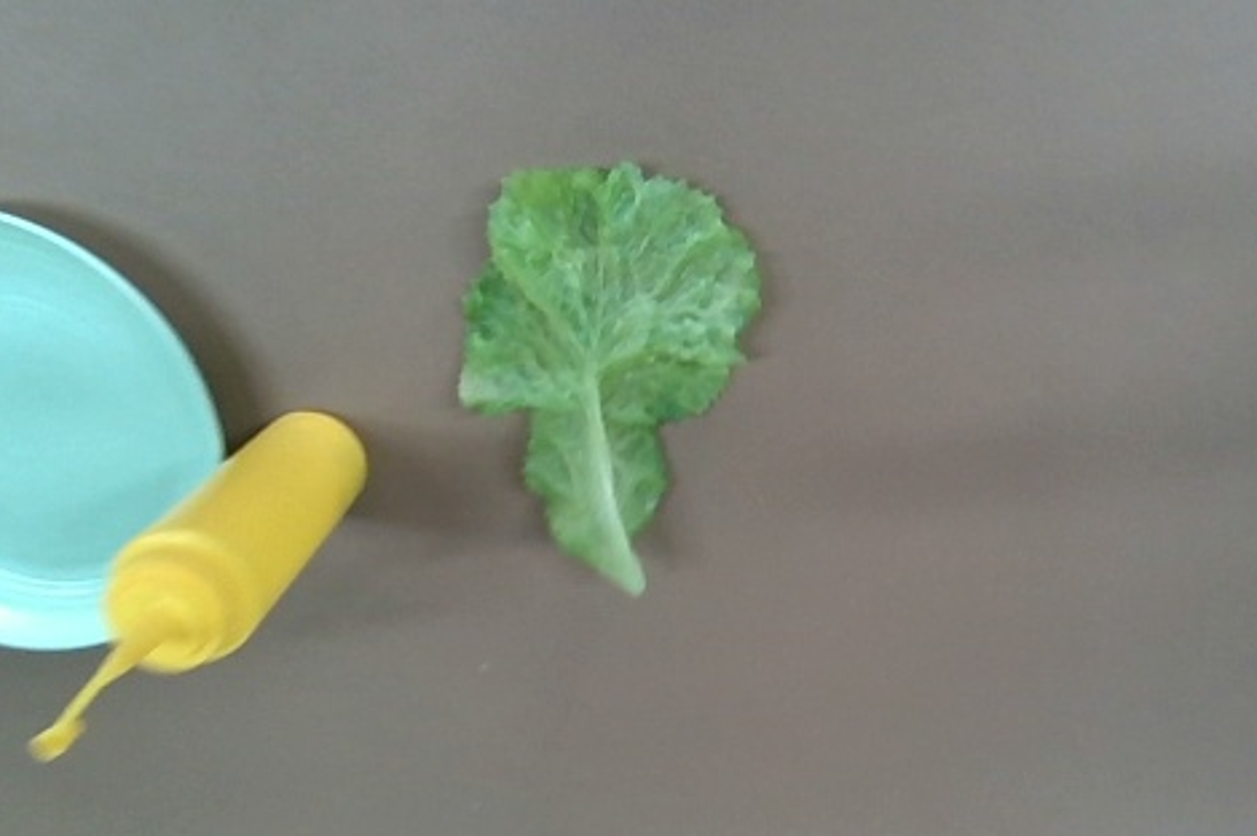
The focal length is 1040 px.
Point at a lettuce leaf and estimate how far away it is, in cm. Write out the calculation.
Pixel: (609, 306)
Endpoints: (529, 487), (663, 177)
Apparent size = √((663 - 529)² + (487 - 177)²) = 338 px
Actual size ≈ 13.7 cm
Distance = focal length · actual size / apparent size = 1040 · 13.7 / 338 = 42.2 cm
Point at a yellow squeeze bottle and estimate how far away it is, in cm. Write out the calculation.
Pixel: (191, 588)
Endpoints: (143, 534), (238, 647)
Apparent size = √((238 - 143)² + (647 - 534)²) = 148 px
Actual size ≈ 4.6 cm
Distance = focal length · actual size / apparent size = 1040 · 4.6 / 148 = 32.3 cm
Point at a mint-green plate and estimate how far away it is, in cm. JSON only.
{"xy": [1, 408], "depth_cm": 44.9}
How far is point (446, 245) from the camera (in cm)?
42.1
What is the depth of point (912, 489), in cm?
45.7
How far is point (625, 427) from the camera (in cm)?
43.4
